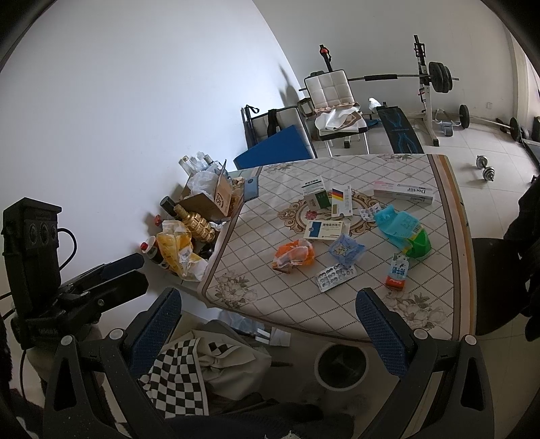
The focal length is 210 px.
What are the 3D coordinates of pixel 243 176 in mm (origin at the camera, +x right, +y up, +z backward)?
(-119, 269, -1065)

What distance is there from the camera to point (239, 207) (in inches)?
36.09

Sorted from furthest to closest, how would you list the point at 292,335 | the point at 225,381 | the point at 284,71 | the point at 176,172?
the point at 284,71, the point at 292,335, the point at 176,172, the point at 225,381

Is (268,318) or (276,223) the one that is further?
(276,223)

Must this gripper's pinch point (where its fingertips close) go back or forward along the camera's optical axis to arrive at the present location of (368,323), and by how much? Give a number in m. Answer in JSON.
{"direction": "back", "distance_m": 0.033}

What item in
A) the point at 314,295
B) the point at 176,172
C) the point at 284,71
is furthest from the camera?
the point at 284,71

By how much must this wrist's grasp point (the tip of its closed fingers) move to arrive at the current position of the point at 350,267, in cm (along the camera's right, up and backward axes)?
(23.3, -7.2, -41.2)

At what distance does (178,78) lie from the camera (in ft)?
2.770

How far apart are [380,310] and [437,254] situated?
539 millimetres

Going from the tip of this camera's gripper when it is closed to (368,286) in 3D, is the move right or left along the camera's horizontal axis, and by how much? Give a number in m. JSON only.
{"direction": "right", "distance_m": 0.267}

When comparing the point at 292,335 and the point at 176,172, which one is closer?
the point at 176,172

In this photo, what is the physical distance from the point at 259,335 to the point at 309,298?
2.525ft

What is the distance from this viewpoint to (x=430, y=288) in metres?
0.395

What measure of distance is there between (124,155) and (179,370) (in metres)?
0.937

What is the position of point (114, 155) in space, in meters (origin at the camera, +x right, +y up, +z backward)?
(-0.621, 0.301, -0.658)

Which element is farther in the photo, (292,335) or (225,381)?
(292,335)

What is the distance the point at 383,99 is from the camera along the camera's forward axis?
1.850 metres

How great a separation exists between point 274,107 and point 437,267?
1.789m

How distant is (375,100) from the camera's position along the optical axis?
1877 millimetres

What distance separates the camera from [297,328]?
0.521 m

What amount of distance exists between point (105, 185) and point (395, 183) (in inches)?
43.21

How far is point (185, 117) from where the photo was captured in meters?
0.939

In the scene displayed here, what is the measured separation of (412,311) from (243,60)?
1.856 m

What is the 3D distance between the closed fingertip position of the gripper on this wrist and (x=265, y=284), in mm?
524

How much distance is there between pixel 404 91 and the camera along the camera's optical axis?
1.629m

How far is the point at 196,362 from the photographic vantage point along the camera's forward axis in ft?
2.291

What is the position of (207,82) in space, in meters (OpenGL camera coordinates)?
(-0.358, 0.897, -1.021)
